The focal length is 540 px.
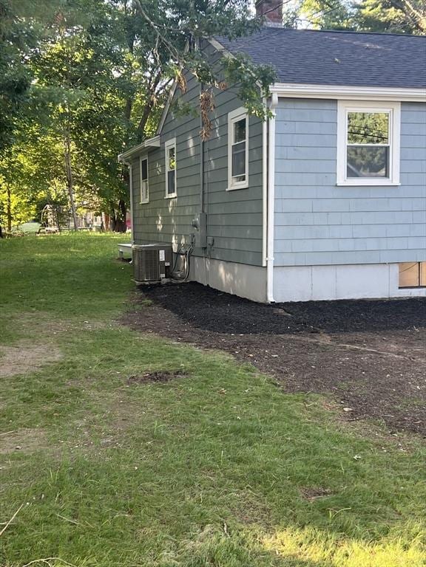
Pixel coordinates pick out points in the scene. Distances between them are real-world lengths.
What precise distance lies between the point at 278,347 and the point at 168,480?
3260mm

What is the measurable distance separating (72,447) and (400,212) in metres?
7.22

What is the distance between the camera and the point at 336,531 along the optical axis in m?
2.53

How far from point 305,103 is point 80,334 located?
4989 mm

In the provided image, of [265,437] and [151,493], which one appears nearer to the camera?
[151,493]

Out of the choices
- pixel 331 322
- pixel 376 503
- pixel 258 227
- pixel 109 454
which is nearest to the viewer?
pixel 376 503

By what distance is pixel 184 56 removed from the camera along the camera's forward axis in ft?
23.5

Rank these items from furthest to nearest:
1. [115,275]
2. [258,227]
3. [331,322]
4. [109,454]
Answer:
[115,275], [258,227], [331,322], [109,454]

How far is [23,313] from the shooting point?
8352 mm

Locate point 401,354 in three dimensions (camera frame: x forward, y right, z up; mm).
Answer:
(5691, 2009, -759)

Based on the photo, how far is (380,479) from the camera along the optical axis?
118 inches

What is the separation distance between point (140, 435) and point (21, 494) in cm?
94

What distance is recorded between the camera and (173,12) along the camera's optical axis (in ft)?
37.1

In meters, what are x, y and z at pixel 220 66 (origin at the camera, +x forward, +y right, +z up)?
(9.83, 0.13, 3.98)

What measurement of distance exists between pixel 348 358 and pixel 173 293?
527cm

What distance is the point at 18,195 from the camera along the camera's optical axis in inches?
1384

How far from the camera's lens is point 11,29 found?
7957mm

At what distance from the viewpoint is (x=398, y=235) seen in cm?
902

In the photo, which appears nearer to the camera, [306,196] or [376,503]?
[376,503]

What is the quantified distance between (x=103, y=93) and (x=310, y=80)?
41.3ft

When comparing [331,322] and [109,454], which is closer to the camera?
[109,454]

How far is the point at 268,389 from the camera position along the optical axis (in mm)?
4566

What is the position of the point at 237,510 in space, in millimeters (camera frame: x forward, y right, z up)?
(2703, 125, -1148)
